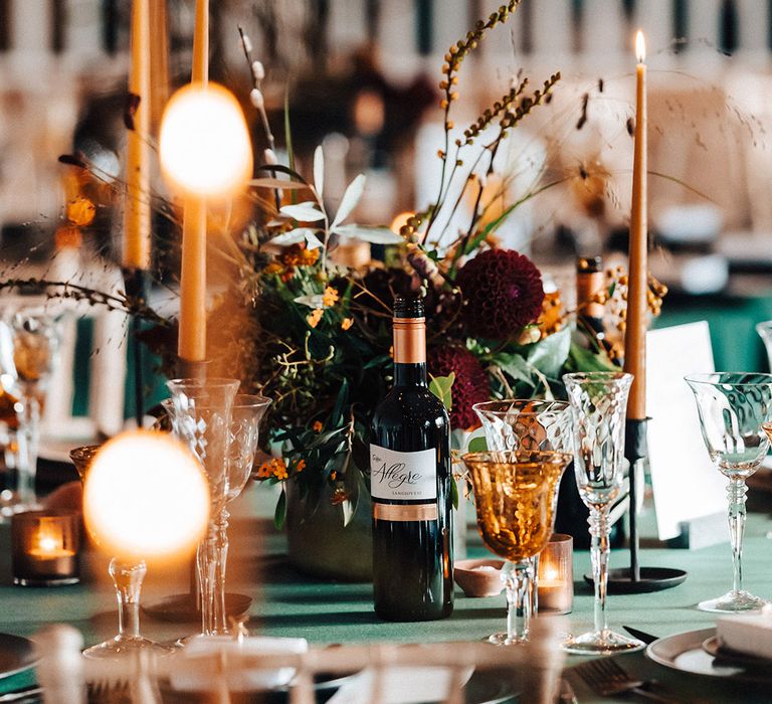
From where this photo was taken, how far away is the clear stemmed glass at (599, 485)?
161 centimetres
How wide do my fingers need to spread to hold the wine bottle at (412, 485)?
7 centimetres
Find the bigger object: the white card on stand at (679, 429) or the gold taper candle at (639, 251).
the gold taper candle
